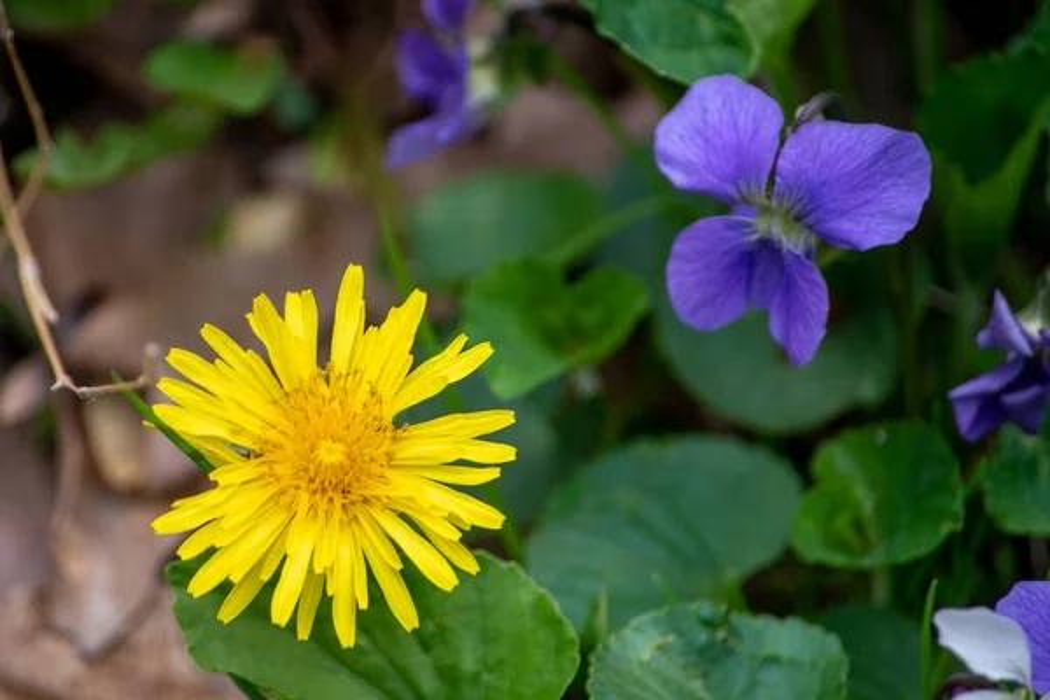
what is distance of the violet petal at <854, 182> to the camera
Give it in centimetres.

17.5 cm.

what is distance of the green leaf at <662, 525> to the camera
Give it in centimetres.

22.8 cm.

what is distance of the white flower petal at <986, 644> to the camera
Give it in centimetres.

17.6 cm.

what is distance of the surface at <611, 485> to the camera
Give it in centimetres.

23.2 cm.

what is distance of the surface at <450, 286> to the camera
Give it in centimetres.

26.8 cm.

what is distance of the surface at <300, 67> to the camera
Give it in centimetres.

29.9 cm.

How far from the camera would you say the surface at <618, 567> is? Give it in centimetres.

22.0 cm.

